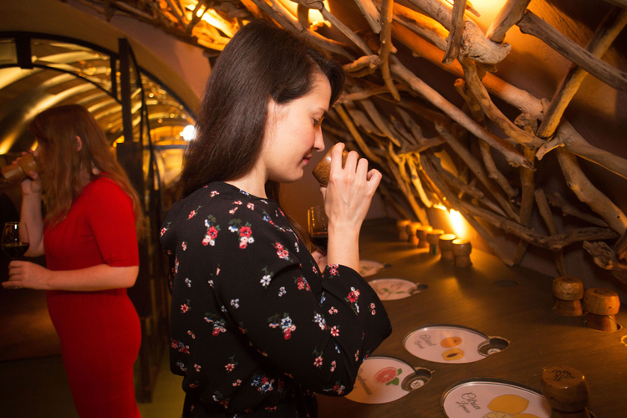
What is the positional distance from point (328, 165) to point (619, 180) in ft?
2.93

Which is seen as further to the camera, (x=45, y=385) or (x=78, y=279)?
(x=45, y=385)

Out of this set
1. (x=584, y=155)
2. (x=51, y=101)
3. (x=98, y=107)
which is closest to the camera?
(x=584, y=155)

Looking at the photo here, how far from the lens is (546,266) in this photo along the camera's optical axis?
170 cm

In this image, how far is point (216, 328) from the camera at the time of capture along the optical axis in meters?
0.59

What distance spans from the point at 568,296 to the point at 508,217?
1.74 ft

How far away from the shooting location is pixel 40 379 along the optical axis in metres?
2.68

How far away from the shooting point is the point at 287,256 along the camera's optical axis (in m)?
0.55

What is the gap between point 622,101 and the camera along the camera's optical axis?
953 mm

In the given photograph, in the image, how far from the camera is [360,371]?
3.69 ft

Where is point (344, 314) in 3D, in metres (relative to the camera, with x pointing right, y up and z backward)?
(0.05, -0.16, -0.60)

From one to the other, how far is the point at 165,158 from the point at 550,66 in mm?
3905

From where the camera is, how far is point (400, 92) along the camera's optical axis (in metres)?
1.73

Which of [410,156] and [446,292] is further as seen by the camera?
[410,156]

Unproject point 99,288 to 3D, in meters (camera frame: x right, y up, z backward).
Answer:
(-0.67, -0.25, -1.20)

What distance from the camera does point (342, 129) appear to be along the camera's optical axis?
8.97 ft

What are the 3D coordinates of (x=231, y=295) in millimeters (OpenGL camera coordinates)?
(-111, -117, -528)

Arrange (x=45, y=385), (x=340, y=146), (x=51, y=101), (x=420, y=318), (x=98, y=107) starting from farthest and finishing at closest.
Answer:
(x=98, y=107), (x=51, y=101), (x=45, y=385), (x=420, y=318), (x=340, y=146)

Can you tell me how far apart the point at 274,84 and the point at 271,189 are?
0.35 metres

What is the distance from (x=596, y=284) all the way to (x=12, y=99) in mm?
5778

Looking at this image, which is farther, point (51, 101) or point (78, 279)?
point (51, 101)

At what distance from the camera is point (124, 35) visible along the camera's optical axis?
8.55 ft

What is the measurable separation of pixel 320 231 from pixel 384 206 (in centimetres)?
223
